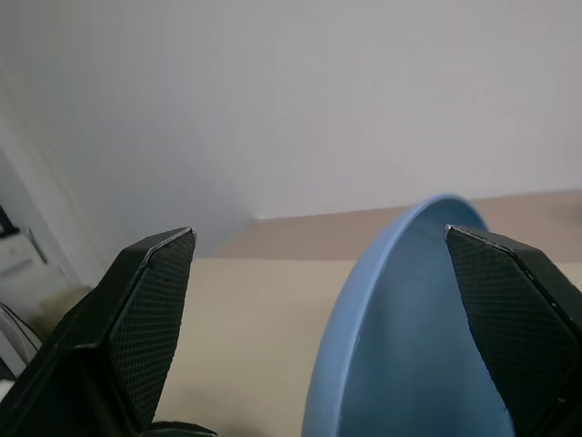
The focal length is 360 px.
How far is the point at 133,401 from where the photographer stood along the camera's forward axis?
6.2 centimetres

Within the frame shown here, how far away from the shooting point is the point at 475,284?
8.6cm

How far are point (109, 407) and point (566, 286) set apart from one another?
0.273 ft

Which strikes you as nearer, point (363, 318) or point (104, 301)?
point (104, 301)

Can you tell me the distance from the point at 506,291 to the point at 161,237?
0.08 m

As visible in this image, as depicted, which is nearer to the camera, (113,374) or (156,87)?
(113,374)

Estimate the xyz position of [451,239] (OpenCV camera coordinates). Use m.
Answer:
(0.045, 0.006, 0.098)

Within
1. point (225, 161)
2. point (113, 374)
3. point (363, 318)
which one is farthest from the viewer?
point (225, 161)

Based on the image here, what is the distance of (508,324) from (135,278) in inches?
2.95

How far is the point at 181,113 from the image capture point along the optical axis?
845mm

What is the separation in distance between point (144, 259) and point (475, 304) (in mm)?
77

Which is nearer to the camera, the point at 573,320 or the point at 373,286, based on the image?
the point at 573,320

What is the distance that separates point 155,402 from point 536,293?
7.6 centimetres

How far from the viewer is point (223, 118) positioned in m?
0.79

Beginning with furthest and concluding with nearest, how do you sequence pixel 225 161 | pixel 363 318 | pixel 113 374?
1. pixel 225 161
2. pixel 363 318
3. pixel 113 374

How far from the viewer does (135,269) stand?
0.07 m

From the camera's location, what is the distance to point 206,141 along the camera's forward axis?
84.4 cm

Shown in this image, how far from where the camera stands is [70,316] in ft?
0.20

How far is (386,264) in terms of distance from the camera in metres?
0.10

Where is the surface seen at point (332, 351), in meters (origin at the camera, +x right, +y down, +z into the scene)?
(0.011, 0.033, 0.088)

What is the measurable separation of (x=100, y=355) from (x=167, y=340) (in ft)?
0.08

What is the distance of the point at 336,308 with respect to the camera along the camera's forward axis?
3.82 inches

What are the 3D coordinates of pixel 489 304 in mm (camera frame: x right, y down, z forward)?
(46, 19, 80)
